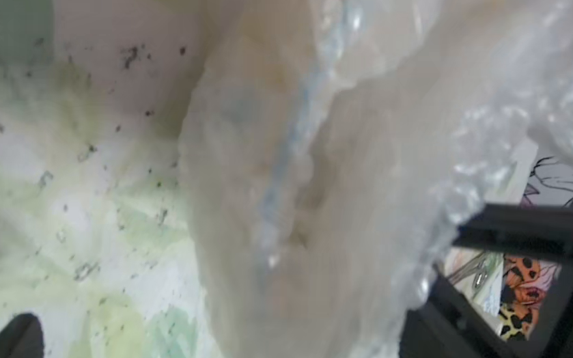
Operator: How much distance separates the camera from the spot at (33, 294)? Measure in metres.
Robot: 0.113
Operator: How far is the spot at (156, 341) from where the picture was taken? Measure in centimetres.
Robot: 15.7
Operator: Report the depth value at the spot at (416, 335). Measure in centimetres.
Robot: 10.1
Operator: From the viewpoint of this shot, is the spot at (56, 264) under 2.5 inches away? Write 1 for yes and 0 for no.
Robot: 0
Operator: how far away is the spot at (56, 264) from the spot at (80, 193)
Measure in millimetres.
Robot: 18
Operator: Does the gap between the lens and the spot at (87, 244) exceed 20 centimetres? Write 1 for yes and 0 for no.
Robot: 0
